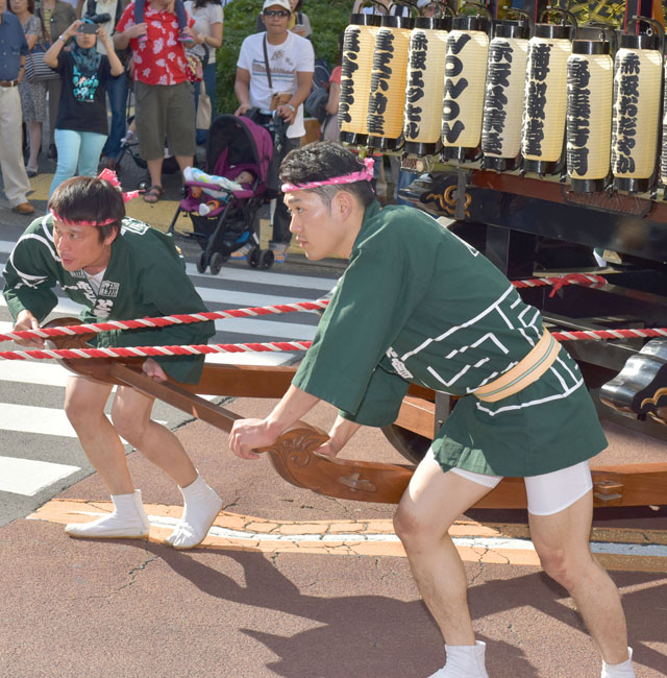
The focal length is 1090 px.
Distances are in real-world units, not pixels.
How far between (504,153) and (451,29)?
0.63 meters

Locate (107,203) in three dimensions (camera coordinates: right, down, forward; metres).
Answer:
(-0.80, -0.48, 3.87)

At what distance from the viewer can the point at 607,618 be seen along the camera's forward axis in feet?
10.2

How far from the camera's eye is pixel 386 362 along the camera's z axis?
129 inches

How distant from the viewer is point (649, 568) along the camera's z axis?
428 cm

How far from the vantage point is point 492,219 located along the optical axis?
5.09m

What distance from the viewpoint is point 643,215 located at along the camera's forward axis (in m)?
4.26

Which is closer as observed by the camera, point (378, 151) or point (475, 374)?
point (475, 374)

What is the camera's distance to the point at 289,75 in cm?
1006

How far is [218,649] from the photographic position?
3592 millimetres

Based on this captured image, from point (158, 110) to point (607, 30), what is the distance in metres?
7.06

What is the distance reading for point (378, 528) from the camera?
4.64m

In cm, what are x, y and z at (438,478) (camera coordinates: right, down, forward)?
(30, 40, 312)

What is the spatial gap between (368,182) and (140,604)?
1.76m

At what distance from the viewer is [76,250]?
153 inches

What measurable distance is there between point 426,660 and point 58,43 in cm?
801

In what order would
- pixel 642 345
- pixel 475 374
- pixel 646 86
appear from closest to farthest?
1. pixel 475 374
2. pixel 646 86
3. pixel 642 345

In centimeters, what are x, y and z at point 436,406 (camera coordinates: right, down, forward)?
(41, 27, 439)

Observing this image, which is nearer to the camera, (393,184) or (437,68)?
(437,68)

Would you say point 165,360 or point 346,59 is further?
point 346,59

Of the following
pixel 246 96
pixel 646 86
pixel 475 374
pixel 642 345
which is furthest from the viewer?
pixel 246 96

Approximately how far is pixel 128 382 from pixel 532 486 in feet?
5.10

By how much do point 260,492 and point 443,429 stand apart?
1892 mm
